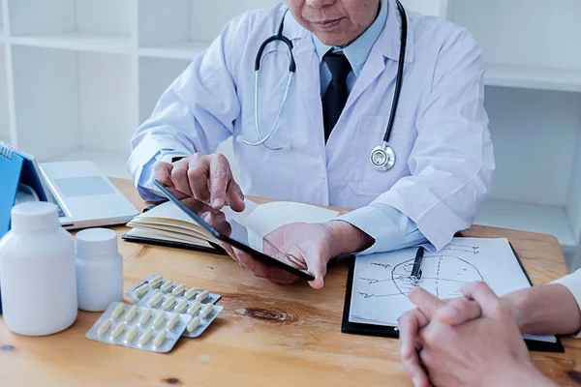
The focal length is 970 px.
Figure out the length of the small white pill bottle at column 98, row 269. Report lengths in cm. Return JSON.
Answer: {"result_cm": 8.7}
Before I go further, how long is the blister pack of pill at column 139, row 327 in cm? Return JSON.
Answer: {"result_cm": 10.3}
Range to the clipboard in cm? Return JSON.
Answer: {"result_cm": 101.4}
